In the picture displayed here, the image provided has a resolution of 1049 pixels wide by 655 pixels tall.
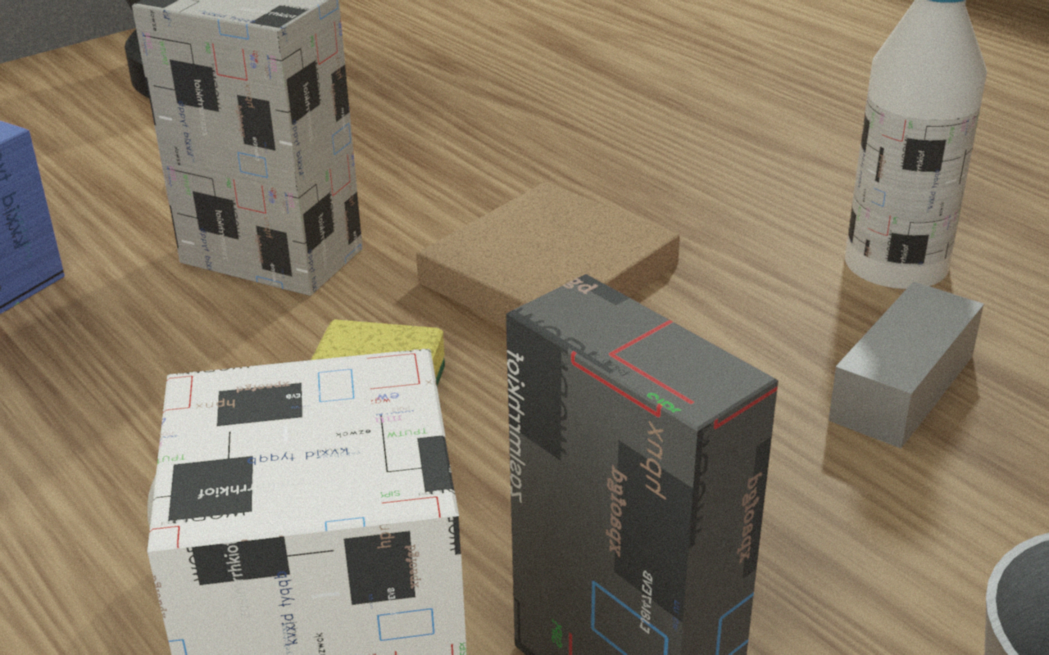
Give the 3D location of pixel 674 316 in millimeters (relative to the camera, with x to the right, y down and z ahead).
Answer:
(85, -6, 750)

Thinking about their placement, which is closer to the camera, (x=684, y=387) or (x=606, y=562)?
(x=684, y=387)

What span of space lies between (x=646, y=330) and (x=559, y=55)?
66.1 centimetres

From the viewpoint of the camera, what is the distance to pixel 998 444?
0.652 metres

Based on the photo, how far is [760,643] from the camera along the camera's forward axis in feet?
1.795

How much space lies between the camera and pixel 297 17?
69.5 cm

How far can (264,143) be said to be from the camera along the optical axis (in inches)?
28.57

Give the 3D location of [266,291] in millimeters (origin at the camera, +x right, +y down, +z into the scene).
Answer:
(-151, -21, 778)

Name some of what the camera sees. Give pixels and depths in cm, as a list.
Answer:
- box (544, 251): 76.8 cm

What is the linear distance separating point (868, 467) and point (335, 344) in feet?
0.901

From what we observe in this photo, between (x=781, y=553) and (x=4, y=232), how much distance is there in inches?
18.20

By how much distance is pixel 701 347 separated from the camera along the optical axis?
43.5 cm

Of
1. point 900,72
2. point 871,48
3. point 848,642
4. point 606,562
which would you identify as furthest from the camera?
point 871,48

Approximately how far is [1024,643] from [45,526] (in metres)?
0.424

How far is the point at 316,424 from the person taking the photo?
339 mm

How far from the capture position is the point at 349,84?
1.025m

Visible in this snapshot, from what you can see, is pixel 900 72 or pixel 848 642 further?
pixel 900 72

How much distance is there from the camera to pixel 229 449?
0.331m
